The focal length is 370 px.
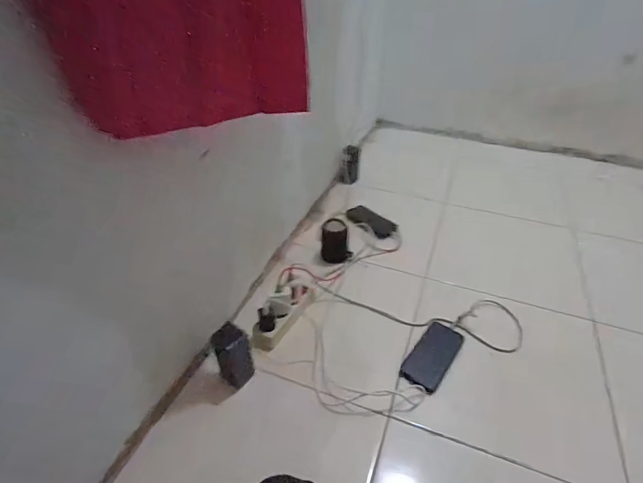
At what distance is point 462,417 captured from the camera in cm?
68.0

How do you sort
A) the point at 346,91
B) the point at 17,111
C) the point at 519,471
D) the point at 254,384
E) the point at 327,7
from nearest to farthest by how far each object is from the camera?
the point at 17,111, the point at 519,471, the point at 254,384, the point at 327,7, the point at 346,91

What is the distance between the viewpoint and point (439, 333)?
0.80 metres

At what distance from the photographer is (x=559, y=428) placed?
663mm

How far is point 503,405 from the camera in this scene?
2.314 ft

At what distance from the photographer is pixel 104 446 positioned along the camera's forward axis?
0.59 meters

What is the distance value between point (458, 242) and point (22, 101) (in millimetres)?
1015

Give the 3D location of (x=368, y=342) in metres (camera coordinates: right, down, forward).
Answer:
(0.102, 0.217, 0.789)

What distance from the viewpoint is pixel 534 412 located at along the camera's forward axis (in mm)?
696

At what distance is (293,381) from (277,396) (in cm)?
4.2

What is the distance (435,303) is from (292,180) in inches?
19.69

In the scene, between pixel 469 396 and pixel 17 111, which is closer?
pixel 17 111

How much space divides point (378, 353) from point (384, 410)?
4.52 inches

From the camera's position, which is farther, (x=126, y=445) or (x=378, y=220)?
(x=378, y=220)

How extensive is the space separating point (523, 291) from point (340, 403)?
55.0 cm

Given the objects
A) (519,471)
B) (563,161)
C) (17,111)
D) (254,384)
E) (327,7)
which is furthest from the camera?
(563,161)

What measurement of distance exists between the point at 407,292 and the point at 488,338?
216 millimetres

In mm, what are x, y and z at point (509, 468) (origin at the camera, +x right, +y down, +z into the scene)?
(309, 371, 592)

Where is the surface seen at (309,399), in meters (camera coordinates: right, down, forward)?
(-0.022, 0.298, 0.698)

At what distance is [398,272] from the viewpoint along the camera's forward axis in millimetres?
987

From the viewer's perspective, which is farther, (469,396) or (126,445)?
(469,396)

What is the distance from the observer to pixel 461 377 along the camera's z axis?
73.8 centimetres

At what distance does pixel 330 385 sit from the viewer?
2.376 ft
